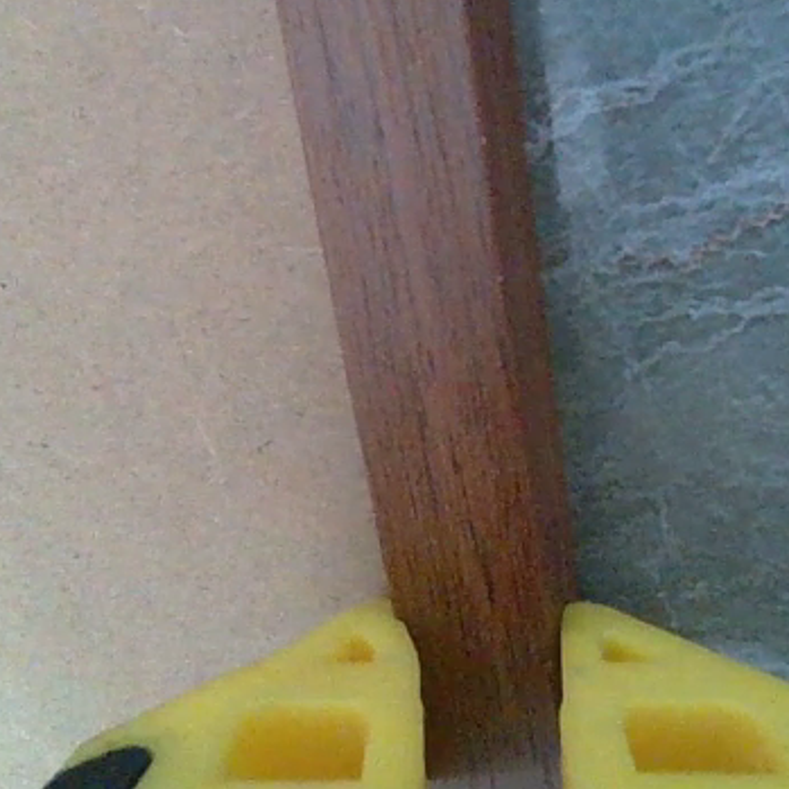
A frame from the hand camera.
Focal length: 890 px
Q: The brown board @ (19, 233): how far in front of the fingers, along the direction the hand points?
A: 0.022 m
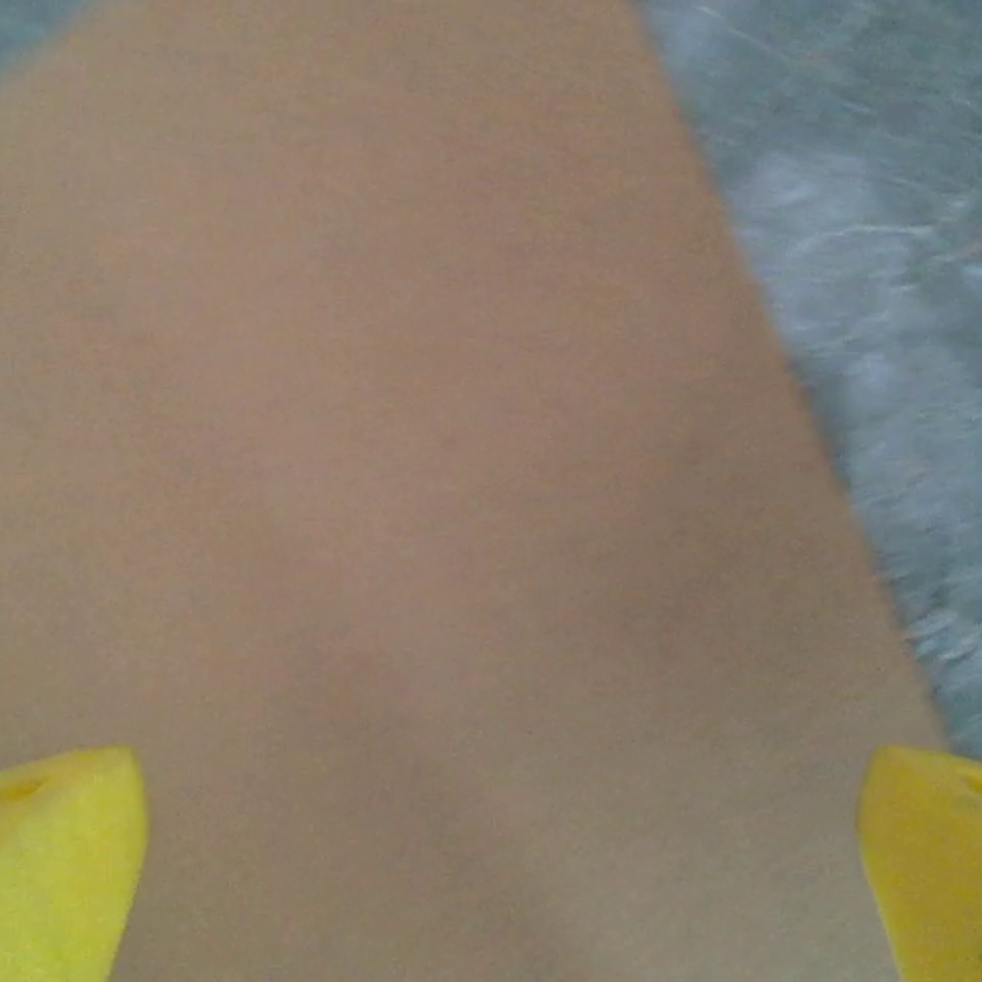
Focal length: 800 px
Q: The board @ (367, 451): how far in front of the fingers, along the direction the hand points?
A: 0.084 m
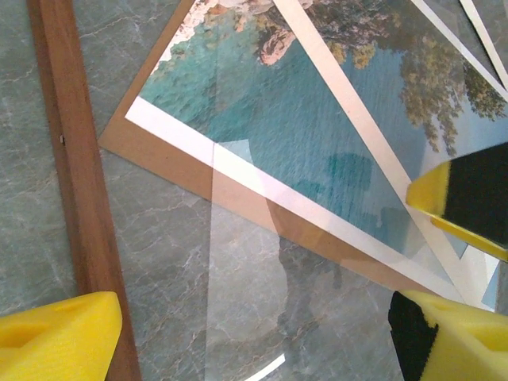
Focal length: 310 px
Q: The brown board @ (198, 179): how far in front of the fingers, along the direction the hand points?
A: 0.111 m
